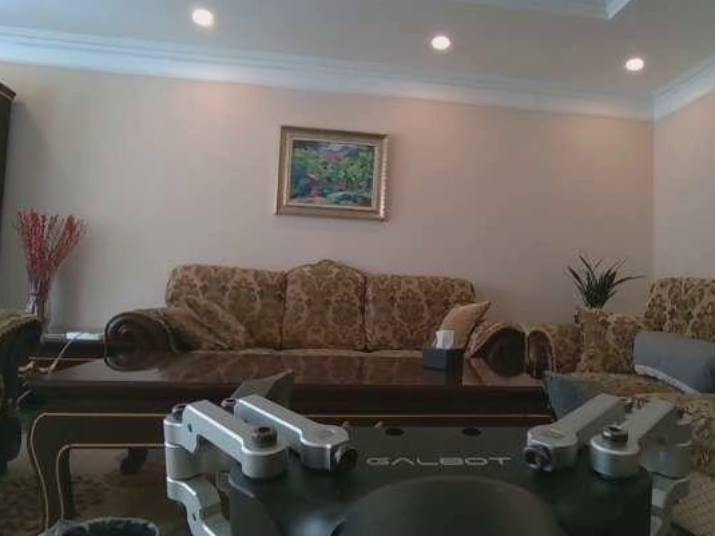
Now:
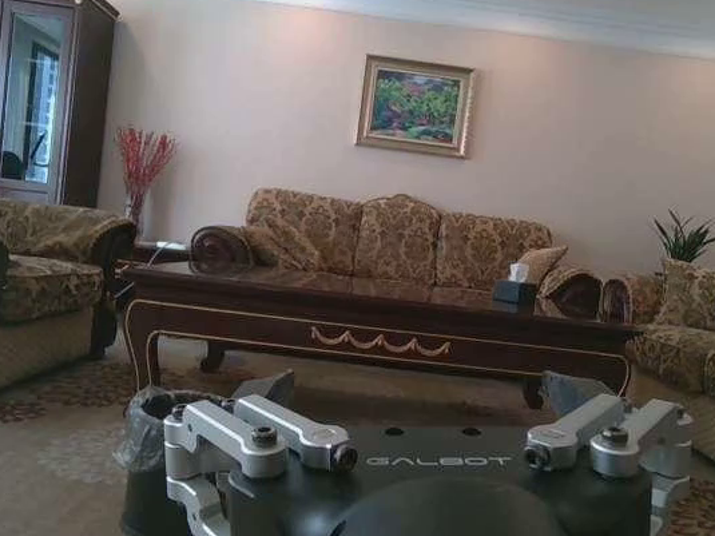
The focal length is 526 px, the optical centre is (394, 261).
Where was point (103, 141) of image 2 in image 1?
[1, 226]
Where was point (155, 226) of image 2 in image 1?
[64, 313]
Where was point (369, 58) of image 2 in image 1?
[283, 128]
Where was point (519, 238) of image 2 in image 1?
[443, 295]
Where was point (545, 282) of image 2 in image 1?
[473, 338]
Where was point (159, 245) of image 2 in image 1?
[69, 336]
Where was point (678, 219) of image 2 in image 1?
[588, 264]
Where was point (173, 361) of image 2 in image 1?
[86, 466]
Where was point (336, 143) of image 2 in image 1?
[255, 214]
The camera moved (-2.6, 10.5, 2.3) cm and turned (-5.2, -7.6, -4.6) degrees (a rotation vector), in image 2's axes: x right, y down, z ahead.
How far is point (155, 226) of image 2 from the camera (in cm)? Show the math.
Same point in image 1: (64, 313)
Lens distortion: small
Corrected for the turn = (64, 313) rotated by (5.2, 7.6, 4.6) degrees = (154, 241)
Disparity in y = 241 - 226 = 15 px
Pixels from centre = 241 - 261 = -20 px
Depth = (focal length × move down - pixels from centre × move ahead) / disparity = (526 × 10.5 - (-20) × 2.3) / 15 = (5523 - (-46)) / 15 = 5569 / 15 = 371.3 cm
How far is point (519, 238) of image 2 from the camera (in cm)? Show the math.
Same point in image 1: (443, 295)
Lens distortion: small
Corrected for the turn = (443, 295) rotated by (5.2, 7.6, 4.6) degrees = (513, 254)
Disparity in y = 254 - 238 = 16 px
Pixels from centre = 254 - 261 = -7 px
Depth = (focal length × move down - pixels from centre × move ahead) / disparity = (526 × 10.5 - (-7) × 2.3) / 16 = (5523 - (-16.1)) / 16 = 5539.1 / 16 = 346.2 cm
